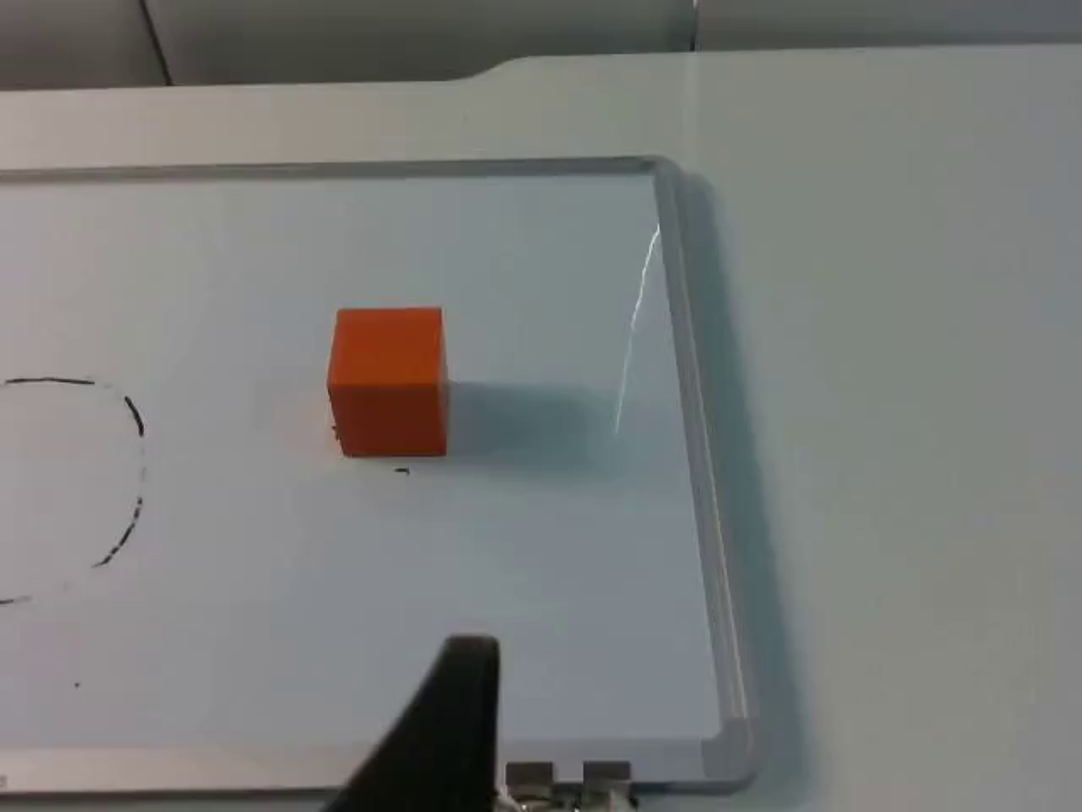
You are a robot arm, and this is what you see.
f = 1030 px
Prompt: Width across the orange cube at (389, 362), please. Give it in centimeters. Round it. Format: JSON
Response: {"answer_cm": 5}

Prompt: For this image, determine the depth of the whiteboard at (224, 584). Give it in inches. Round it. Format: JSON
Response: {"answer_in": 17}

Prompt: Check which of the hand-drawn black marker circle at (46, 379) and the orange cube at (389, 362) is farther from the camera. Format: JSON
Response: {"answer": "hand-drawn black marker circle"}

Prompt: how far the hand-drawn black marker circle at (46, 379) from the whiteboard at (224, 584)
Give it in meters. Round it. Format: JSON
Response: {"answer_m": 0.16}

